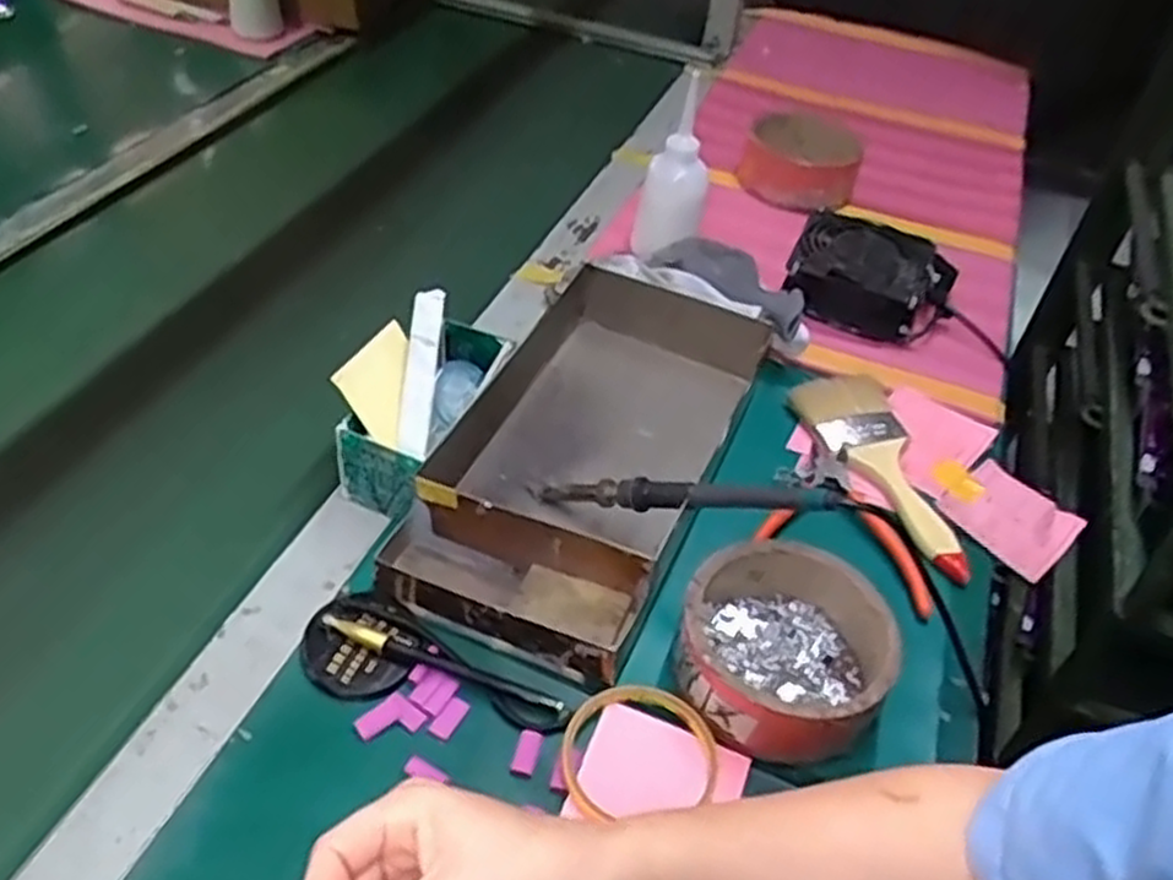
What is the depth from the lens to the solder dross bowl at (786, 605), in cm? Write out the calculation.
Edges: (674, 651), (902, 651)
Actual size across the view ≈ 13.5 cm
Apparent size = 902 - 674 = 228 px
Focal length ≈ 940 px
Depth = focal length · actual size / apparent size = 940 · 13.5 / 228 = 55.7 cm
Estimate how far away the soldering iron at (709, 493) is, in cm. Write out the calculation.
Edges: (533, 493), (843, 495)
Actual size across the view ≈ 19.8 cm
Apparent size = √((843 - 533)² + (495 - 493)²) = 310 px
Depth = focal length · actual size / apparent size = 940 · 19.8 / 310 = 60.0 cm
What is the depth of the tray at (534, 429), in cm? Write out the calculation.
Edges: (653, 285), (485, 638)
Actual size across the view ≈ 27.8 cm
Apparent size = √((653 - 485)² + (638 - 285)²) = 391 px
Depth = focal length · actual size / apparent size = 940 · 27.8 / 391 = 66.8 cm
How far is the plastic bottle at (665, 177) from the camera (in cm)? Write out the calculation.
Edges: (694, 69), (651, 256)
Actual size across the view ≈ 17.5 cm
Apparent size = √((694 - 651)² + (256 - 69)²) = 192 px
Depth = focal length · actual size / apparent size = 940 · 17.5 / 192 = 85.7 cm
